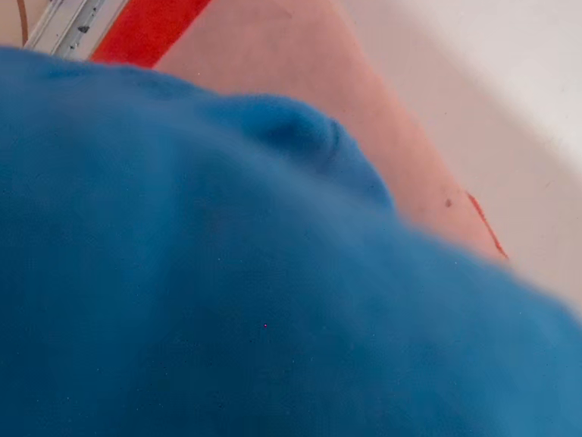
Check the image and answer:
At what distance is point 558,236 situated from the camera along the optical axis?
0.732 ft

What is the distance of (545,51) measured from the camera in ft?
0.74

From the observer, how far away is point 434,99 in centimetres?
22.3

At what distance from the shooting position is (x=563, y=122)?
0.23 meters

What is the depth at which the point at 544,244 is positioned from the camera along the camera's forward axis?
0.22 metres

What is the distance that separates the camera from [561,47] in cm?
22.6

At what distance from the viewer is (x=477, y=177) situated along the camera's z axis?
0.22 m

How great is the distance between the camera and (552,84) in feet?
0.74
